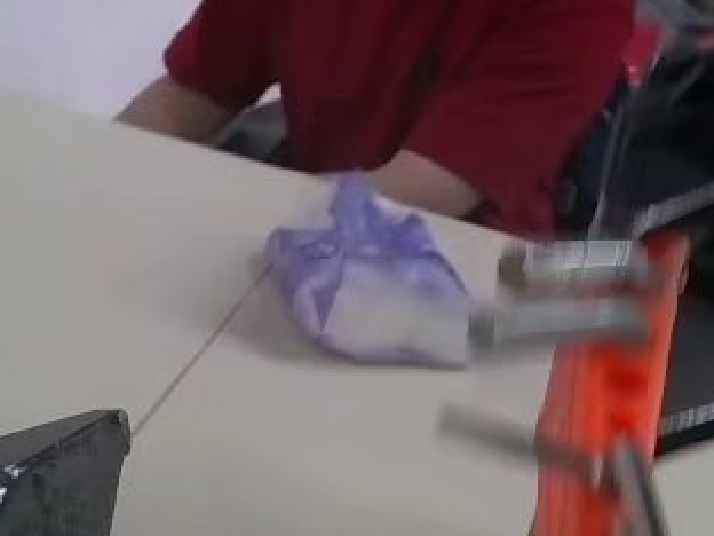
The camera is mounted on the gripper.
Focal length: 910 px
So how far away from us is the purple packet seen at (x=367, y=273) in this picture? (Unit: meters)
0.447 meters.
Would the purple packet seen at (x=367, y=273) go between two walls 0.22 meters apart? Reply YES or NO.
YES.
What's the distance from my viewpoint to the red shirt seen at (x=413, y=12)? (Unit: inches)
33.5 inches.
